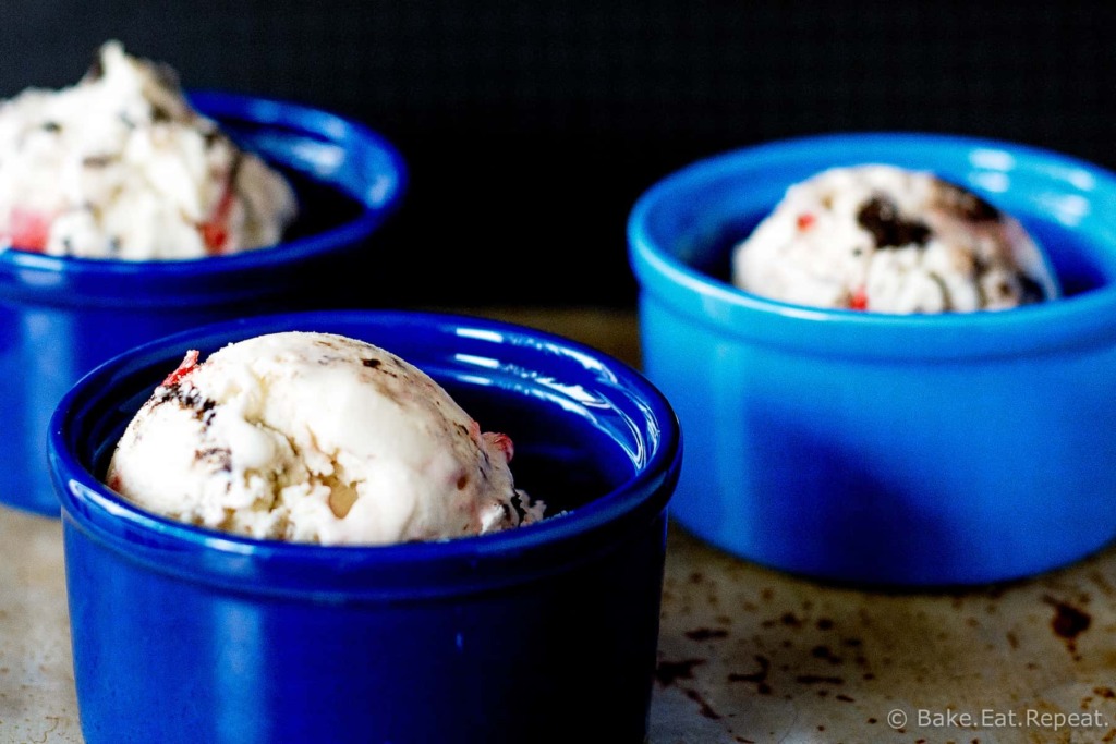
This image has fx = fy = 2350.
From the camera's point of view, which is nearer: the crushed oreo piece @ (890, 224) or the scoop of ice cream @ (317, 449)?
the scoop of ice cream

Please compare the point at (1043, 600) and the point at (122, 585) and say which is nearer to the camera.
the point at (122, 585)

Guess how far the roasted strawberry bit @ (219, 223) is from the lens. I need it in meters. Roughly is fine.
around 0.40 m

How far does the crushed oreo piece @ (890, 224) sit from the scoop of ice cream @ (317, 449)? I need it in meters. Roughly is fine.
around 0.12 m

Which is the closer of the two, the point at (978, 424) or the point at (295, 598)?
the point at (295, 598)

